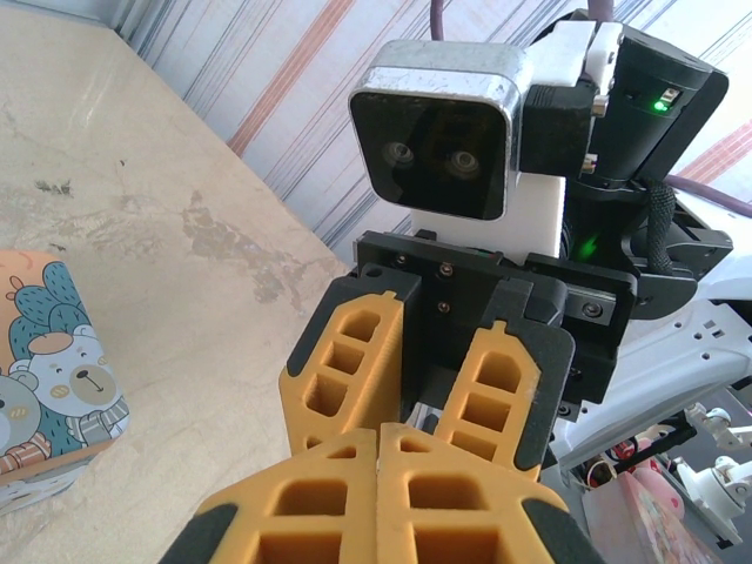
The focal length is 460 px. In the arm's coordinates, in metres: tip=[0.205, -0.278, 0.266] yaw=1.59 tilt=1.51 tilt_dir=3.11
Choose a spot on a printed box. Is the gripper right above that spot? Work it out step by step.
Printed box: at (47, 364)
Where the gripper would land: below the image
Error right in the image ≈ -0.078 m
Error up in the image ≈ 0.116 m
Image right, in the arm's axes = (cos(yaw), sin(yaw)) = (cos(1.59), sin(1.59)) = (-0.019, 1.000)
Image up, in the arm's axes = (-sin(yaw), cos(yaw)) = (-1.000, -0.019)
Move = error right × image right + error up × image up = -0.078 × (-0.019, 1.000) + 0.116 × (-1.000, -0.019) = (-0.115, -0.080) m
Goal = tip + move = (0.205, -0.278) + (-0.115, -0.080) = (0.090, -0.358) m
Length of the move = √((-0.115)² + (-0.080)²) = 0.140 m
Lined up (within 0.02 m)? 0.140 ≥ 0.02, so no
